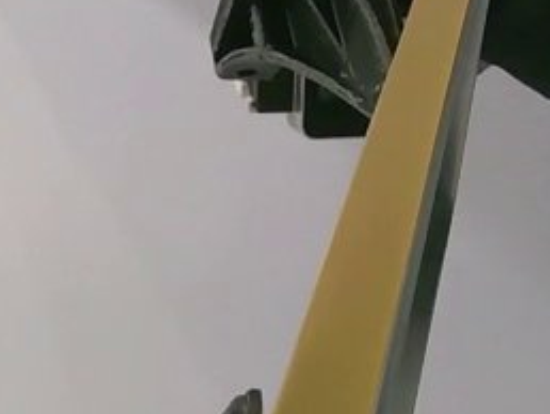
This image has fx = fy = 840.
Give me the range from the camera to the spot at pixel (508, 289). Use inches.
Roughly 26 in from the viewpoint.
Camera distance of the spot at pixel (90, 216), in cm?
Roughly 78 cm from the viewpoint.
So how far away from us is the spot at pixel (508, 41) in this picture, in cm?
29 cm.
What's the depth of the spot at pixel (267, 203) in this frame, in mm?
737 mm from the camera.
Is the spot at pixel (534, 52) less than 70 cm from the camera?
yep
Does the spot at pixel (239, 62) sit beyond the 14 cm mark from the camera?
yep
